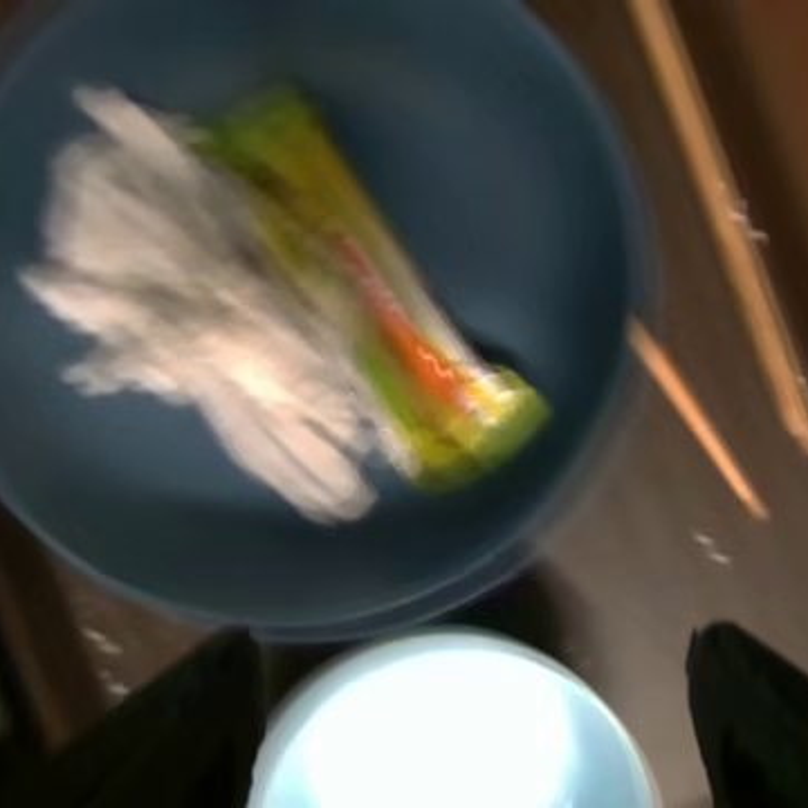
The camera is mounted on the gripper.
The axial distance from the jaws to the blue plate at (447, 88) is 7.2 inches.
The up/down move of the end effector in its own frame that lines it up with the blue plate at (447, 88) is 2.4 inches up.
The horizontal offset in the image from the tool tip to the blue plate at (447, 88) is 0.3 inches to the left.
